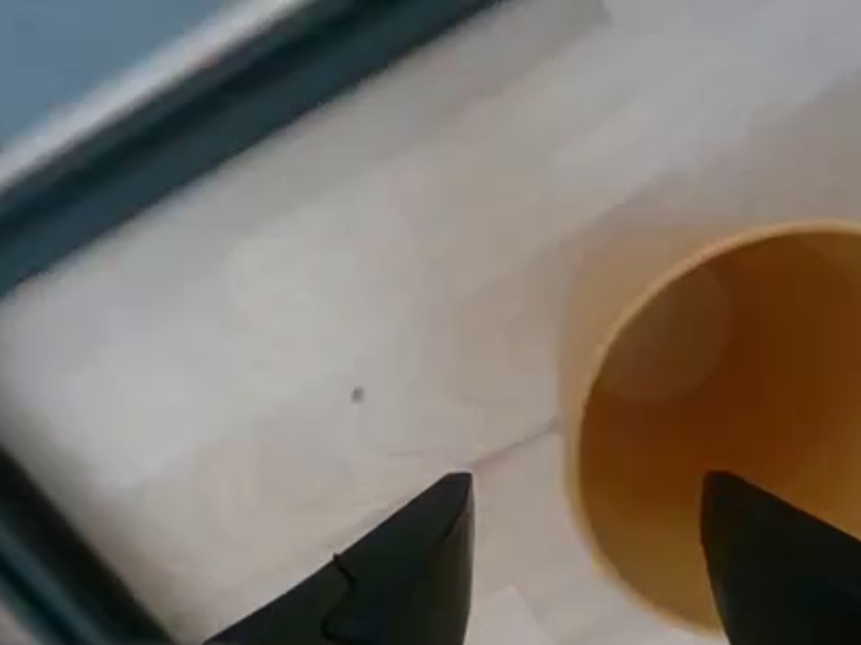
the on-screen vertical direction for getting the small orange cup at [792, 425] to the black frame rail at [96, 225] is up
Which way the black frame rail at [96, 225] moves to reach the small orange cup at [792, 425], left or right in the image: right.
